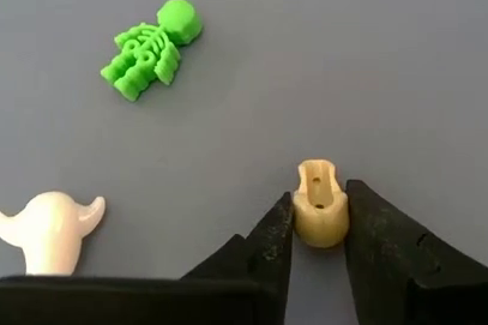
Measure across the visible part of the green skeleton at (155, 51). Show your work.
Physical span ~ 3.3 cm
Edge pixels: (110, 82), (199, 21)
Apparent span = sqrt((199 - 110)**2 + (82 - 21)**2) = 108 px
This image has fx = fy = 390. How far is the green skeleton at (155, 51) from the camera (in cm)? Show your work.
Distance from the camera = focal length * physical span / apparent span = 390 * 3.3 / 108 = 11.9 cm
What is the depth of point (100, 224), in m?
0.111
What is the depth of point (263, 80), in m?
0.122
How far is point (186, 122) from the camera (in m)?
0.119
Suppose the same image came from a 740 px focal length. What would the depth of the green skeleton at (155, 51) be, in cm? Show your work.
Distance from the camera = focal length * physical span / apparent span = 740 * 3.3 / 108 = 22.6 cm
